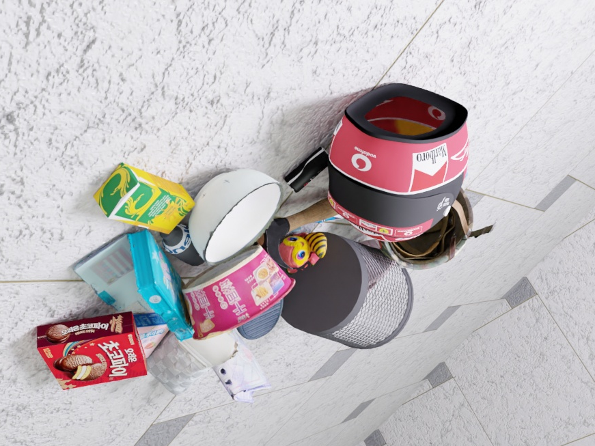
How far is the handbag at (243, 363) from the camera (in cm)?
123.6
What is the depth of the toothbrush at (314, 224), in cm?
118.0
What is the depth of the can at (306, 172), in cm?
99.7
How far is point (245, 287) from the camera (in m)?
0.915
